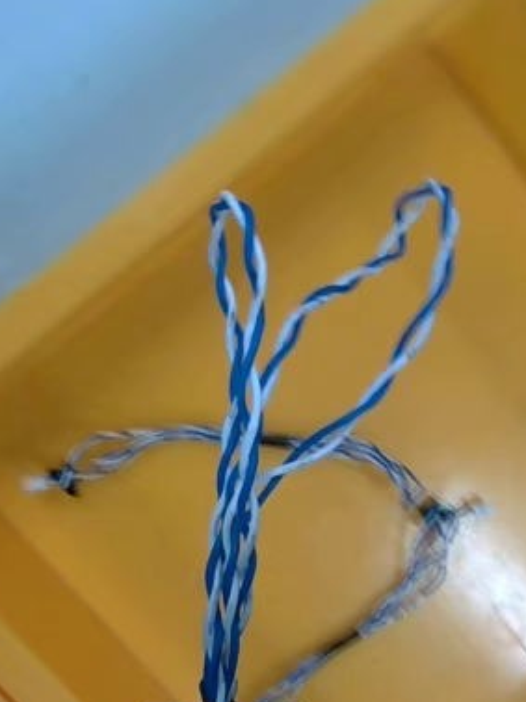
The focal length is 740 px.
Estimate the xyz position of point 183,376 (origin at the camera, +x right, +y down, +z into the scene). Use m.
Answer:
(-0.034, 0.011, 0.307)

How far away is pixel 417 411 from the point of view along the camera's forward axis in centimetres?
32.6

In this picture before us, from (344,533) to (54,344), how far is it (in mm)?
149

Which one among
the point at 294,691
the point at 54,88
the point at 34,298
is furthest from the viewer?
the point at 294,691

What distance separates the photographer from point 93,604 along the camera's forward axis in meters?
0.30

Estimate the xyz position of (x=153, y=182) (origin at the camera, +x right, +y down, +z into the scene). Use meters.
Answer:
(-0.036, -0.055, 0.239)

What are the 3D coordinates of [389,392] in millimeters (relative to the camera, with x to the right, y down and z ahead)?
(55, 18, 323)

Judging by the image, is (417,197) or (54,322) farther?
(417,197)

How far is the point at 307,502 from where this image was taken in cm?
31.8

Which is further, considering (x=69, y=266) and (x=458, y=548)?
(x=458, y=548)

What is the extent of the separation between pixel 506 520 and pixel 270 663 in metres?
0.12

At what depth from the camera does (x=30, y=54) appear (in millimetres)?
291

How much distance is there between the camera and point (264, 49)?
309 mm

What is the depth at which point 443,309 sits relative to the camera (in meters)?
0.33

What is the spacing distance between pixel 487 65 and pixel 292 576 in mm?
228

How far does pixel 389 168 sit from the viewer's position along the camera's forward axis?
32.0cm

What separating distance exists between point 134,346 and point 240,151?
0.10 metres

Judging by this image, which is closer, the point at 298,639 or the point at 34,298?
the point at 34,298

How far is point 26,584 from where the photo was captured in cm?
27.4

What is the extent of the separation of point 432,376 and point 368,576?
0.305 ft

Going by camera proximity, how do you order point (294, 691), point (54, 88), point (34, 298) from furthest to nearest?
1. point (294, 691)
2. point (54, 88)
3. point (34, 298)

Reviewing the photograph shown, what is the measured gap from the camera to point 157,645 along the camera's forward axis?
12.19 inches

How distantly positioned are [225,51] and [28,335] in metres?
0.15
